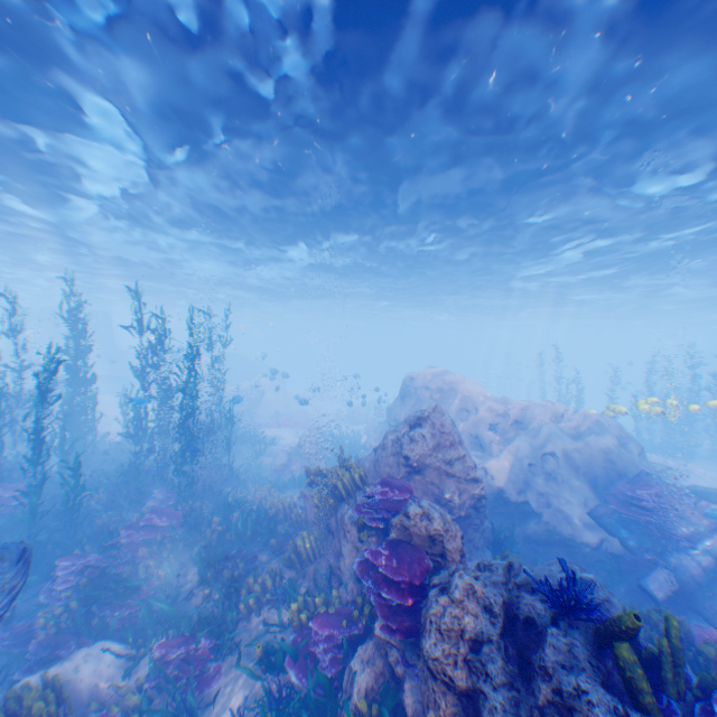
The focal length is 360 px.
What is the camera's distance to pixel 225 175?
1350cm

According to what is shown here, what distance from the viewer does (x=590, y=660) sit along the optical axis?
3.57 metres

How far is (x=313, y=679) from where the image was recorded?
5.80m

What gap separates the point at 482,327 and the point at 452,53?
5782 centimetres

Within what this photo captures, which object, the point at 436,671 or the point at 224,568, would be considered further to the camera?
the point at 224,568

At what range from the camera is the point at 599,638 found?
3834mm

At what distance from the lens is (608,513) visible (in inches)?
456

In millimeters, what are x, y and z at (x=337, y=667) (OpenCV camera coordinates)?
(-331, 4923, 5719)

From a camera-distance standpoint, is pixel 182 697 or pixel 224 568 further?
pixel 224 568

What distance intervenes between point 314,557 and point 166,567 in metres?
3.74

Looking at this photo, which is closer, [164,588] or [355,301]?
[164,588]

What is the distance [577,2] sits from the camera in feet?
22.0

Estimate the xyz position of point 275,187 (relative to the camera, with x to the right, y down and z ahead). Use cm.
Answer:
(-334, -683, 1433)

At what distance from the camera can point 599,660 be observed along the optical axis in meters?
3.80

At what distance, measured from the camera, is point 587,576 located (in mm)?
5832

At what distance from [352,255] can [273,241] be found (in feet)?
16.6

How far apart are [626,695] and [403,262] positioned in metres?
22.8

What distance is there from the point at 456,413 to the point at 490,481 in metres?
5.00

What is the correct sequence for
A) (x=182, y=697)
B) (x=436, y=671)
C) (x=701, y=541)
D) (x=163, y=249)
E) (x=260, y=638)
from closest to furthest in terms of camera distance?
(x=436, y=671), (x=182, y=697), (x=260, y=638), (x=701, y=541), (x=163, y=249)

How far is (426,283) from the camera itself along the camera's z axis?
30359mm

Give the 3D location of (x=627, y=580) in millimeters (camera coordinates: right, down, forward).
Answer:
(7598, 6271, 10109)

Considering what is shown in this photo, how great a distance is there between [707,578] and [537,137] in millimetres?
13190

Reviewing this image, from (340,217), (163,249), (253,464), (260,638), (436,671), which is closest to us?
(436,671)
